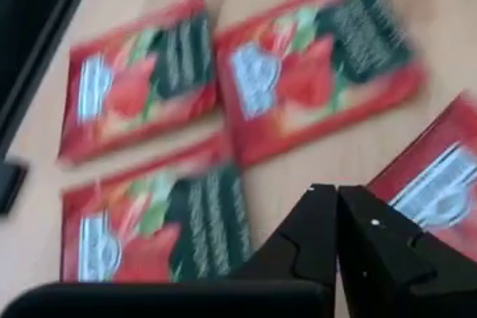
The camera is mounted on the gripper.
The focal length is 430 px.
width of the red strawberry sachet at (142, 86)?
a) 15cm b) 32cm c) 68cm d) 7cm
d

Give an estimate of the distance between the red tea sachet at (154, 222) and the red strawberry sachet at (142, 86).
a) 1cm b) 6cm c) 3cm d) 13cm
b

I'm trying to tell which is farther from the camera, the red strawberry sachet at (142, 86) or the red tea sachet at (154, 222).
a) the red tea sachet b) the red strawberry sachet
b

